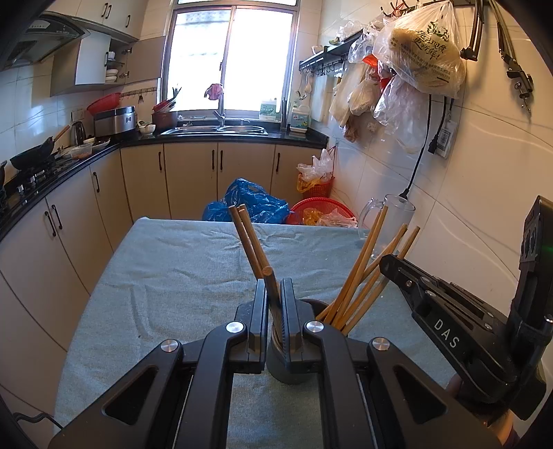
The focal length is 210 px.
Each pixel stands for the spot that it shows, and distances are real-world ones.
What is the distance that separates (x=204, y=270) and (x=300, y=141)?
1161 millimetres

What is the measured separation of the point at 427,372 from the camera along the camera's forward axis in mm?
230

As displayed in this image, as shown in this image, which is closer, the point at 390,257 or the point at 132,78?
the point at 390,257

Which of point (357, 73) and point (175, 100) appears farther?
point (175, 100)

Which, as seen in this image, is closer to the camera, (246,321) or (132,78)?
(246,321)

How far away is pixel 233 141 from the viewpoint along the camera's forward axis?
4.059 feet

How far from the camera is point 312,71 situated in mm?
1321

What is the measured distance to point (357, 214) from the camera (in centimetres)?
97.1

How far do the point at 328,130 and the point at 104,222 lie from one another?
62.13 inches

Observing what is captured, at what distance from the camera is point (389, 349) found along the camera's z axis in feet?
0.198

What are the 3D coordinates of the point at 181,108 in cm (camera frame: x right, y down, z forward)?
(-83.7, -109.8, 155.6)

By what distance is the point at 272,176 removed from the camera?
1396mm

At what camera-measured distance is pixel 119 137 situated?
1.094 metres

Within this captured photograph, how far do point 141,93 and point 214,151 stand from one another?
105.6 centimetres

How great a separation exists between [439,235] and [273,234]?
48.5 centimetres

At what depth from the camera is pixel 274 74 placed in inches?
59.83

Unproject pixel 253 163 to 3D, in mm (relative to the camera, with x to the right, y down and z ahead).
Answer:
(-139, -433, 1333)

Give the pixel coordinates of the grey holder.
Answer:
(288, 376)
